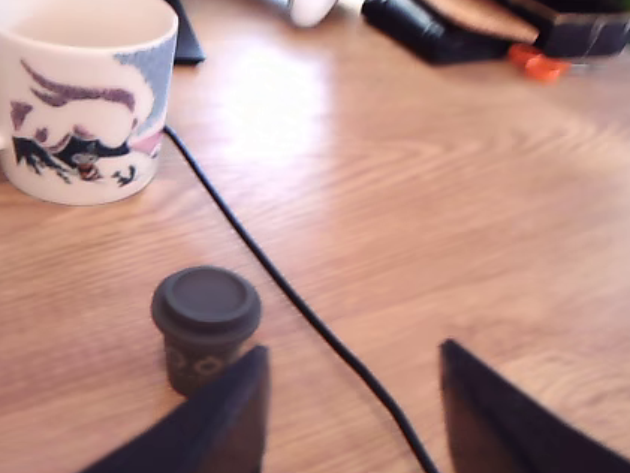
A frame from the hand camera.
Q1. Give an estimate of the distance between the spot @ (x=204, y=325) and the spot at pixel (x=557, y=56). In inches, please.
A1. 18.9

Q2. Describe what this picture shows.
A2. A wooden-looking tabletop holds a decorated white mug, a small dark cup-shaped object and a black cable, with blurry items at the back and two dark gripper fingers at the bottom.

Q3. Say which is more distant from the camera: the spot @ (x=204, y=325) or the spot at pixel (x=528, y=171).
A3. spot at pixel (x=528, y=171)

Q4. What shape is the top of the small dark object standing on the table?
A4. Round

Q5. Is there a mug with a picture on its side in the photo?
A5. Yes, there is a mug with a picture on its side.

